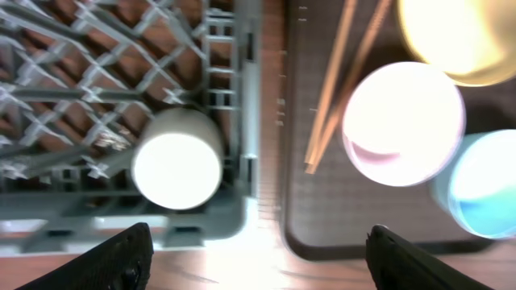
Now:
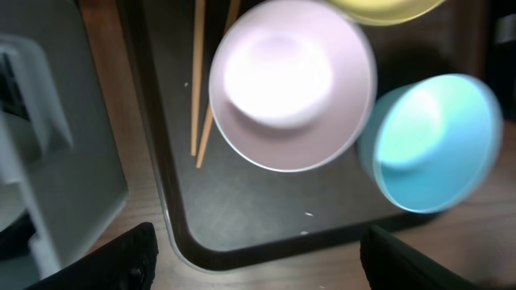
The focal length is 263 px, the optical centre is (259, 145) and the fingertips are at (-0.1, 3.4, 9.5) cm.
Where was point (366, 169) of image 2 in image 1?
[437, 199]
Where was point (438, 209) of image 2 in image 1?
[498, 236]
